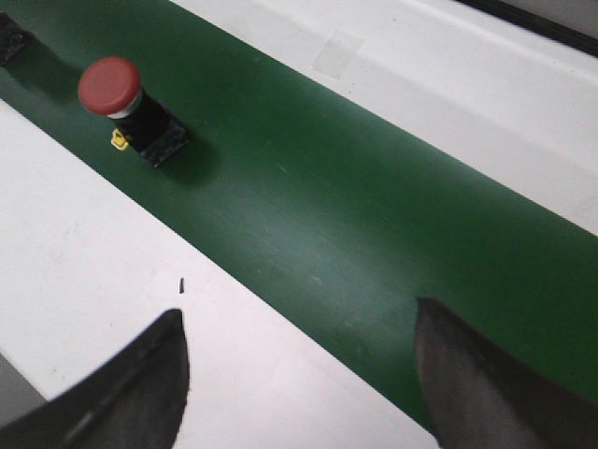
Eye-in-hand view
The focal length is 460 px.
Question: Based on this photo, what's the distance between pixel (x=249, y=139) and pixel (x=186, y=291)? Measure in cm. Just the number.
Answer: 13.9

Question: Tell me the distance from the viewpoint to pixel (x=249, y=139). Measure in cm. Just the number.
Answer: 33.9

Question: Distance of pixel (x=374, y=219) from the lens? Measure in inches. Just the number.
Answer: 11.8

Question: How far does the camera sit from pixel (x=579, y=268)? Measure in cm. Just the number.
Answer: 27.0

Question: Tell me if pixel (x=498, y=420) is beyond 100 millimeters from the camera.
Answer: no

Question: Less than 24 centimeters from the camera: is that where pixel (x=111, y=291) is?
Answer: no

